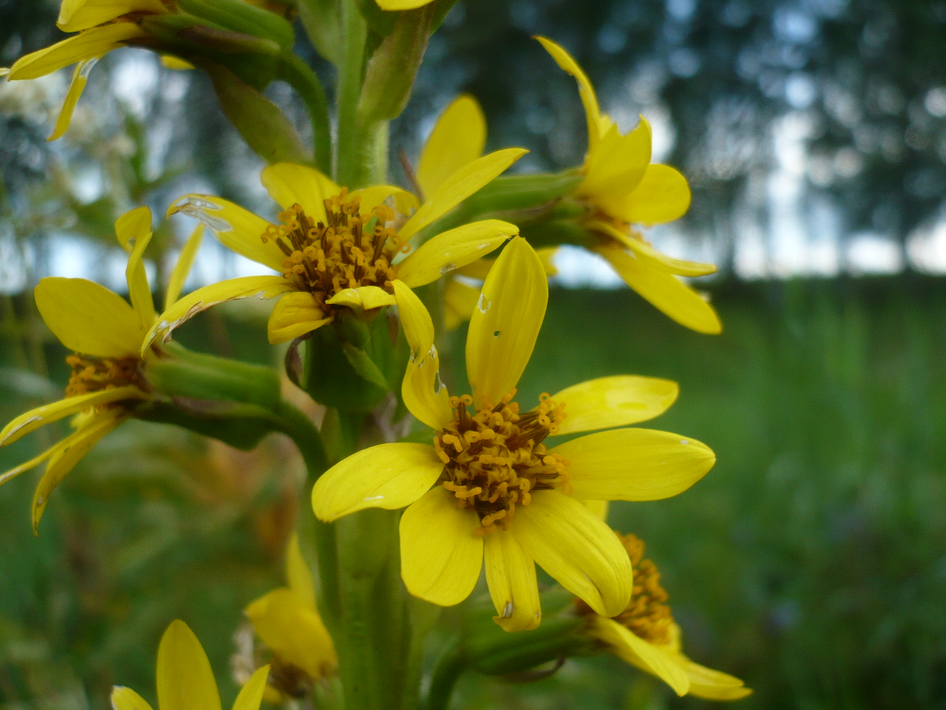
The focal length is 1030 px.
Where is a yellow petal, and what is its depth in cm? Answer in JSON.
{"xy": [506, 322], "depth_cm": 8.7}
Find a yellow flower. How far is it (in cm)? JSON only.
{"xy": [514, 464], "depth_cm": 9.0}
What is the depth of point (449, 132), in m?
0.112
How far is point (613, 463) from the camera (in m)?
0.087
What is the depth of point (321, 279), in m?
0.087
